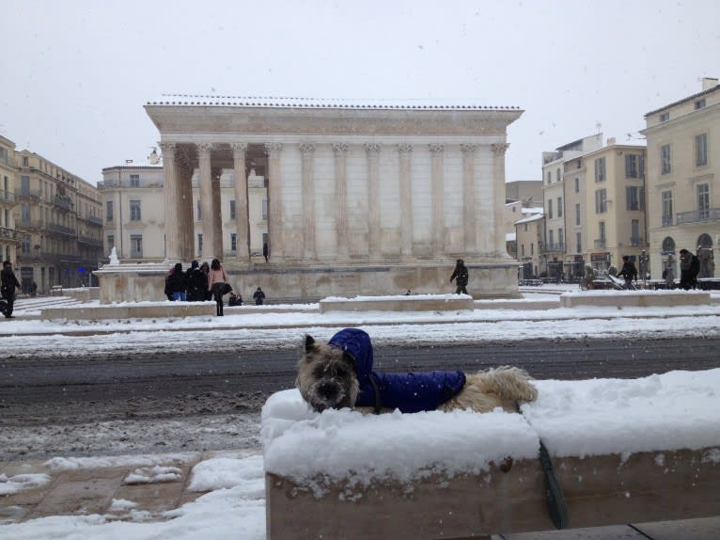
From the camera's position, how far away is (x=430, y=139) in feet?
102

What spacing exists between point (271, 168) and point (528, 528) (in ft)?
93.5

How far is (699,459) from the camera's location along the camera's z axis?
271 cm

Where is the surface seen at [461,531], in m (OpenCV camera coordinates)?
(0.43, 1.12, 2.58)

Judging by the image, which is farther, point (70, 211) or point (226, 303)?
point (70, 211)

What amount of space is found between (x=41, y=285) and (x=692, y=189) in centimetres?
6390

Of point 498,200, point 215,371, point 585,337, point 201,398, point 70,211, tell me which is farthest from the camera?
point 70,211

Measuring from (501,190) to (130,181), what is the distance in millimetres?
49159

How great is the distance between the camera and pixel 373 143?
3081cm

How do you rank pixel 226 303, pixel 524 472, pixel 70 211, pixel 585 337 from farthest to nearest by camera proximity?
pixel 70 211 → pixel 226 303 → pixel 585 337 → pixel 524 472

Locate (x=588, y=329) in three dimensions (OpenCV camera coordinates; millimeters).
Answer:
(5524, 1440, 14562)

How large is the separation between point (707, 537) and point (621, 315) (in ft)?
48.8

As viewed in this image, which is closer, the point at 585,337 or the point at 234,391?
the point at 234,391

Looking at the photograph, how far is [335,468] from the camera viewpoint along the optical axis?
2533 mm

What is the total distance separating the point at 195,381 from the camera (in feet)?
28.6

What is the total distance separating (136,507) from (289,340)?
9.86 meters

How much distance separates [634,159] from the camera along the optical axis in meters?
54.8

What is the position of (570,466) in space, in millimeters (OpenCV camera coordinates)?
(928, 866, 2666)

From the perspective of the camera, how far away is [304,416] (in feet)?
9.73

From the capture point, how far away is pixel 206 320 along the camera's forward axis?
57.1 ft

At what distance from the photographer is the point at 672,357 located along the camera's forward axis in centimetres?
1020

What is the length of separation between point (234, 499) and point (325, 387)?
5.11ft

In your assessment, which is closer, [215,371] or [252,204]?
[215,371]
